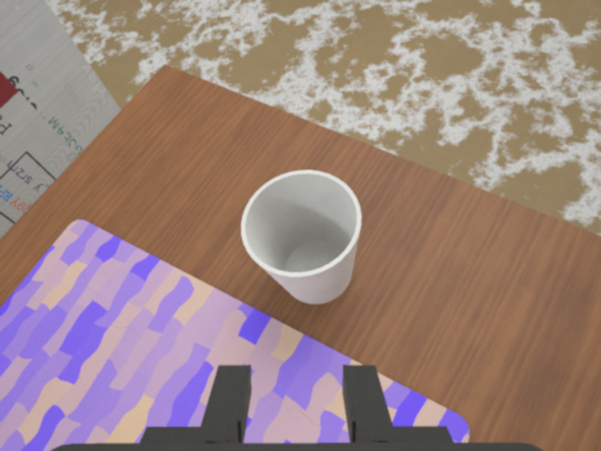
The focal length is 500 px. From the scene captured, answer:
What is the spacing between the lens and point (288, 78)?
1457mm

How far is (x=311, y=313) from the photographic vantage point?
1.351ft

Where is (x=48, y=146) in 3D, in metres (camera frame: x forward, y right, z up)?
(0.760, -0.385, 0.121)

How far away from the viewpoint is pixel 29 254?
0.49m

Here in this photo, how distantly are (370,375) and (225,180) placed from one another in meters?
0.37

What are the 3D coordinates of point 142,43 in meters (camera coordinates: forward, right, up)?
(1.643, -0.523, 0.600)

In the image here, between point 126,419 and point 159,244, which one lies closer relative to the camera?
point 126,419

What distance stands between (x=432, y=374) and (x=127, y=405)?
241mm

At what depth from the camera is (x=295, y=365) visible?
391 mm

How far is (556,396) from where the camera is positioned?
35.3 cm

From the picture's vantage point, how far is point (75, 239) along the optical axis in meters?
0.49

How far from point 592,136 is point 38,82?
118.1 cm

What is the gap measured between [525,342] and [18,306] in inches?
17.25

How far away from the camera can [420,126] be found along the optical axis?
1.29 metres

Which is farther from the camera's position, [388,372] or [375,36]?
[375,36]

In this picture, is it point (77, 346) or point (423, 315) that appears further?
point (77, 346)

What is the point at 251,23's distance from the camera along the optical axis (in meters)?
1.60
